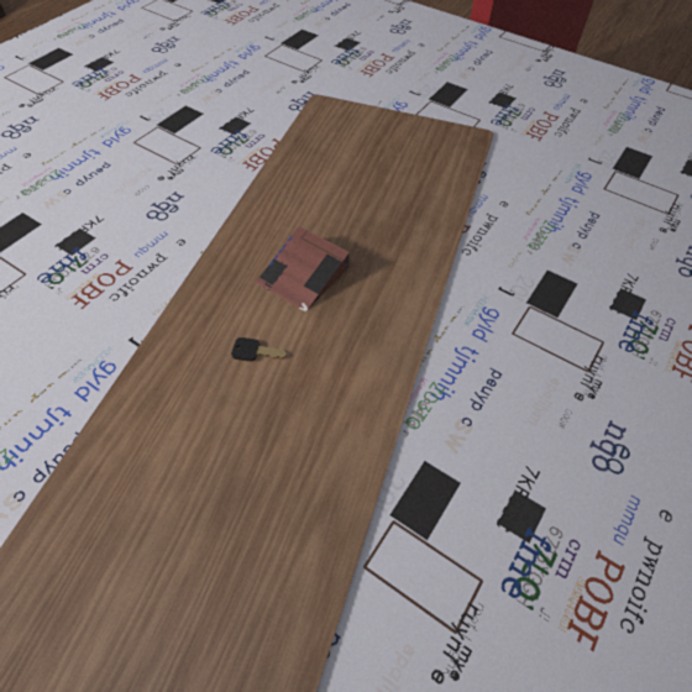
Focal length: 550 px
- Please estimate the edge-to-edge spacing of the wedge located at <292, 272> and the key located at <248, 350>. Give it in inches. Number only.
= 1.8
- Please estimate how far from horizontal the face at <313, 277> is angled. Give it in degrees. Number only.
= 17
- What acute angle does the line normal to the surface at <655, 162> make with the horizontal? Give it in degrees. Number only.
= 90
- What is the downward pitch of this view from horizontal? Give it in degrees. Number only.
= 55
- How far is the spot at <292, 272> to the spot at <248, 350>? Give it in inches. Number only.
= 3.5
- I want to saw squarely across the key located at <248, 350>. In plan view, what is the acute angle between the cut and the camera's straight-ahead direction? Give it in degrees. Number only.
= 10
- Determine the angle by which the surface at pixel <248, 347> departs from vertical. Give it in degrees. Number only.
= 90
